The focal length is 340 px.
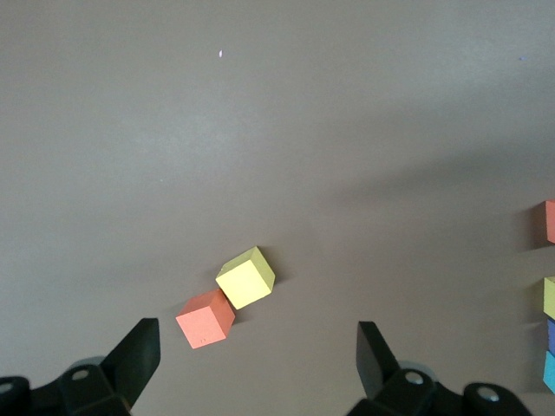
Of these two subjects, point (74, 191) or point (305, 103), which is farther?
point (74, 191)

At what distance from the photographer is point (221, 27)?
46.1cm

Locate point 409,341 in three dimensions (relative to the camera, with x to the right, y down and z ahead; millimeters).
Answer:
(215, 216, 554)

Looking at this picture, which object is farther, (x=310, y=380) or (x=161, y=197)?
(x=310, y=380)

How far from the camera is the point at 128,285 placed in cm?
57.4

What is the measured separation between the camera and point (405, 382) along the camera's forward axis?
10.3 centimetres

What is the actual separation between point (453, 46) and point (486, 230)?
0.266m

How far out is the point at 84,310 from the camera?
1.952 ft

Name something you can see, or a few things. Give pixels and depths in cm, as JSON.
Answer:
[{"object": "loose orange block", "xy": [205, 317], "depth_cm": 50.7}, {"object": "loose yellow block", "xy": [245, 276], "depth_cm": 48.6}]

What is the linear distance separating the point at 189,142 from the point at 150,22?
0.567ft

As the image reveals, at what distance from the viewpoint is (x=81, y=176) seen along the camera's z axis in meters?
0.533

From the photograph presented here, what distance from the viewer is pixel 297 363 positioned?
58.4 cm

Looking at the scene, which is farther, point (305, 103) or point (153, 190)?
point (153, 190)

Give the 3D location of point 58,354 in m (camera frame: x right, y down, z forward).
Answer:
(-0.415, 0.268, 0.624)

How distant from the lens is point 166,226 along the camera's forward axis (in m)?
0.541

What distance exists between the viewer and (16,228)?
1.855 ft

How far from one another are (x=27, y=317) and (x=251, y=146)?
522 millimetres

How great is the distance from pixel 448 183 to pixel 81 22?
576 millimetres
